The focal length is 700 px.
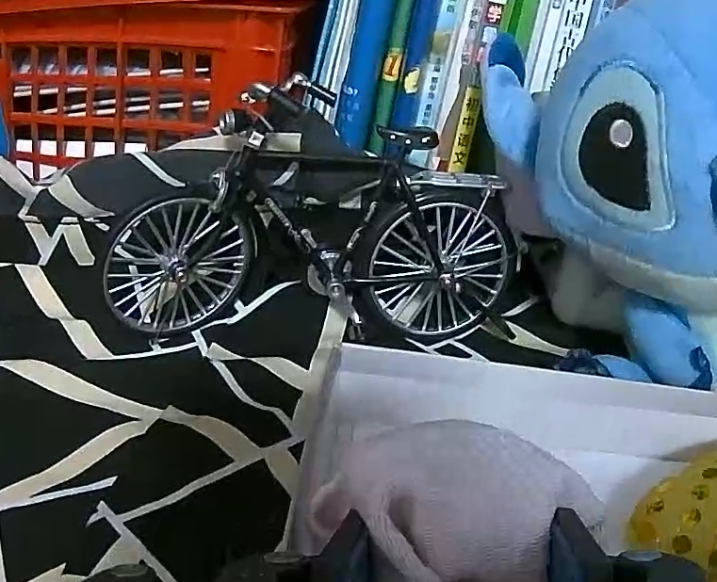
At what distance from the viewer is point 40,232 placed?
288 millimetres

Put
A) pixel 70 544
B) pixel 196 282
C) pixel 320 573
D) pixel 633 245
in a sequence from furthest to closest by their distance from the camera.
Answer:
pixel 196 282
pixel 633 245
pixel 70 544
pixel 320 573

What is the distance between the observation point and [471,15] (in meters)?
0.28

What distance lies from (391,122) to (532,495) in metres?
0.21

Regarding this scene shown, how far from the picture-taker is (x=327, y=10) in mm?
288

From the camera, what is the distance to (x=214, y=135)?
0.28m

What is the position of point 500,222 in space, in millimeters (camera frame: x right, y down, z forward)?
(59, -29, 288)

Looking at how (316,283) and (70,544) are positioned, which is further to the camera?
(316,283)

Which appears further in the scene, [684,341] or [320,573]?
[684,341]

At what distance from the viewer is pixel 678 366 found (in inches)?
9.30

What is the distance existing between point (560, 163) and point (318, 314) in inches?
4.76

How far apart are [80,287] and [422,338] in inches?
5.99

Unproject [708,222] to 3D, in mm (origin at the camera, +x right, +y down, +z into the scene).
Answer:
(103, -22, 191)

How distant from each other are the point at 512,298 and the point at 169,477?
0.18m

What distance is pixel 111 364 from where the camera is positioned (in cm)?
25.6

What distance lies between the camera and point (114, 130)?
11.66 inches

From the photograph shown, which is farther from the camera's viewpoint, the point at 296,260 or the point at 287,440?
the point at 296,260

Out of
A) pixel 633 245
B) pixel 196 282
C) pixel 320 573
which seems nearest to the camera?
pixel 320 573

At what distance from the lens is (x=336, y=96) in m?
0.31

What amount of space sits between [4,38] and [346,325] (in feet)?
0.67

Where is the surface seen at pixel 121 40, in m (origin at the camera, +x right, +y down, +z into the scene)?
(-0.102, -0.106, 0.271)

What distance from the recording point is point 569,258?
0.989 feet

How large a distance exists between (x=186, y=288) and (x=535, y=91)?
0.571 ft
